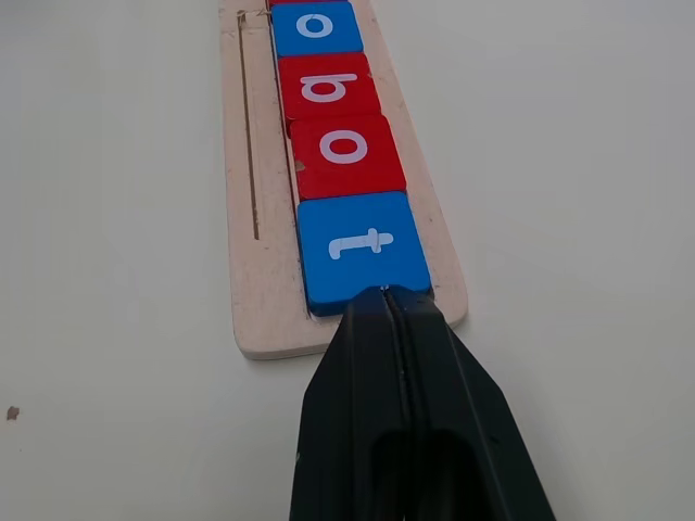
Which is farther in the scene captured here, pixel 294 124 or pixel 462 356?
pixel 294 124

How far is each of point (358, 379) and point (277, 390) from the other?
0.058m

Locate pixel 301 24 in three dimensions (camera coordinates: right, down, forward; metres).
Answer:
(-0.015, -0.093, 0.168)

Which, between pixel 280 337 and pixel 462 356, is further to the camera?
pixel 280 337

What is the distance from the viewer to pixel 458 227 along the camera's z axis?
14.0cm

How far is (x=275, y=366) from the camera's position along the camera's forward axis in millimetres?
118

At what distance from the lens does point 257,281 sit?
11.8 cm

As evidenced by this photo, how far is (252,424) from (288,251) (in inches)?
1.87

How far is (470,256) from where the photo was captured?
13.5 centimetres

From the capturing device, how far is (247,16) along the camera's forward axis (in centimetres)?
17.7

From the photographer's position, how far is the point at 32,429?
113mm

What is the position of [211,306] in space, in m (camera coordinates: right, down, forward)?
(-0.038, 0.014, 0.125)

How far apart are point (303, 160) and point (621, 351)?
0.366 ft

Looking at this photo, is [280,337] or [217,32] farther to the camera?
[217,32]

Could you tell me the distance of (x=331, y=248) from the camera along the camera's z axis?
11.6 cm

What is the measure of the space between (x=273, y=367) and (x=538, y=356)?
0.249 ft

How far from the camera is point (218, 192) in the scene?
148 millimetres

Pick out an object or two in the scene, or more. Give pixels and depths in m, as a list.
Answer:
- wooden tray (265, 282): 0.118 m
